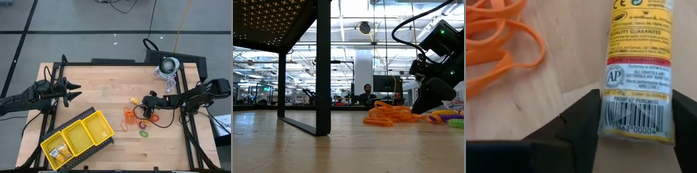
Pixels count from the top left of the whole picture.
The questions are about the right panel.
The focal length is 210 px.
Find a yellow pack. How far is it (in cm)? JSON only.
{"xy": [639, 47], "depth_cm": 9.2}
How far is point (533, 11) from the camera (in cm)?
13.0
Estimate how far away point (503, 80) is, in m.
0.113
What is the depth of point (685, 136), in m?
0.080
